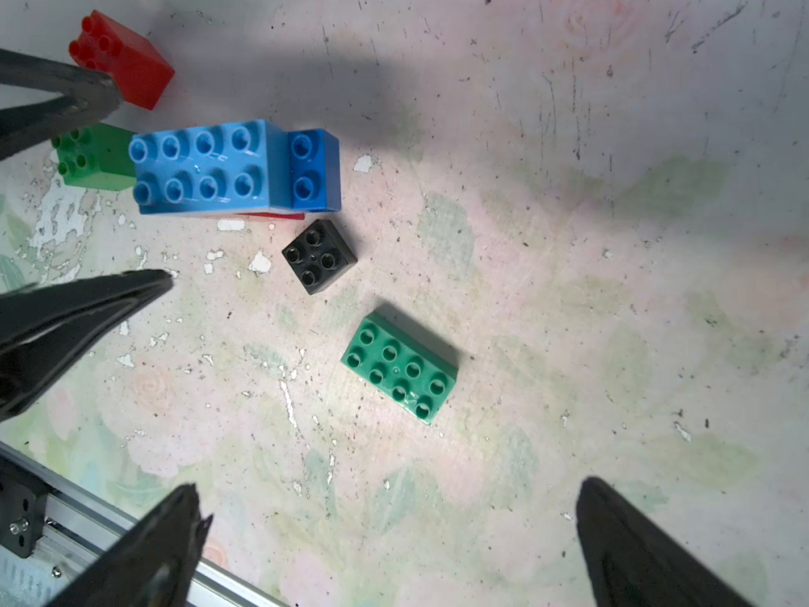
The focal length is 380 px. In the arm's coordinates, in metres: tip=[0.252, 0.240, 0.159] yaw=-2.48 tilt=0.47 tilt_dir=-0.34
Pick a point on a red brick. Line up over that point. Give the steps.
Red brick: pixel (124, 62)
Where the gripper would land: (444, 347)
Gap right in the image ≈ -0.195 m
Gap up in the image ≈ 0.163 m
Image right, in the arm's axes = (cos(yaw), sin(yaw)) = (cos(-2.48), sin(-2.48)) = (-0.789, -0.614)
Image up, in the arm's axes = (-sin(yaw), cos(yaw)) = (0.614, -0.789)
Move = gap right × image right + gap up × image up = -0.195 × (-0.789, -0.614) + 0.163 × (0.614, -0.789) = (0.254, -0.009) m
New position = tip + move = (0.252, 0.240) + (0.254, -0.009) = (0.506, 0.231) m
Length of the move = √(0.254² + (-0.009)²) = 0.254 m
Already lined up (within 0.02 m)? 0.254 ≥ 0.02, so no
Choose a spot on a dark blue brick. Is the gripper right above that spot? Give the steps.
Dark blue brick: pixel (313, 167)
Where the gripper would land: (444, 347)
Gap right in the image ≈ -0.049 m
Gap up in the image ≈ 0.089 m
Image right, in the arm's axes = (cos(yaw), sin(yaw)) = (cos(-2.48), sin(-2.48)) = (-0.789, -0.614)
Image up, in the arm's axes = (-sin(yaw), cos(yaw)) = (0.614, -0.789)
Move = gap right × image right + gap up × image up = -0.049 × (-0.789, -0.614) + 0.089 × (0.614, -0.789) = (0.093, -0.040) m
New position = tip + move = (0.252, 0.240) + (0.093, -0.040) = (0.345, 0.200) m
Length of the move = √(0.093² + (-0.040)²) = 0.101 m
Lined up (within 0.02 m)? 0.101 ≥ 0.02, so no
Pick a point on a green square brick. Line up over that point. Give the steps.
Green square brick: pixel (93, 157)
Where the gripper would land: (444, 347)
Gap right in the image ≈ -0.220 m
Gap up in the image ≈ 0.110 m
Image right, in the arm's axes = (cos(yaw), sin(yaw)) = (cos(-2.48), sin(-2.48)) = (-0.789, -0.614)
Image up, in the arm's axes = (-sin(yaw), cos(yaw)) = (0.614, -0.789)
Move = gap right × image right + gap up × image up = -0.220 × (-0.789, -0.614) + 0.110 × (0.614, -0.789) = (0.241, 0.048) m
New position = tip + move = (0.252, 0.240) + (0.241, 0.048) = (0.493, 0.288) m
Length of the move = √(0.241² + 0.048²) = 0.246 m
Already lined up (within 0.02 m)? 0.246 ≥ 0.02, so no
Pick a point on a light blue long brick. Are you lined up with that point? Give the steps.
Light blue long brick: pixel (205, 167)
Where the gripper would land: (444, 347)
Gap right in the image ≈ -0.086 m
Gap up in the image ≈ 0.087 m
Image right, in the arm's axes = (cos(yaw), sin(yaw)) = (cos(-2.48), sin(-2.48)) = (-0.789, -0.614)
Image up, in the arm's axes = (-sin(yaw), cos(yaw)) = (0.614, -0.789)
Move = gap right × image right + gap up × image up = -0.086 × (-0.789, -0.614) + 0.087 × (0.614, -0.789) = (0.121, -0.016) m
New position = tip + move = (0.252, 0.240) + (0.121, -0.016) = (0.373, 0.224) m
Length of the move = √(0.121² + (-0.016)²) = 0.122 m
Lined up (within 0.02 m)? 0.122 ≥ 0.02, so no
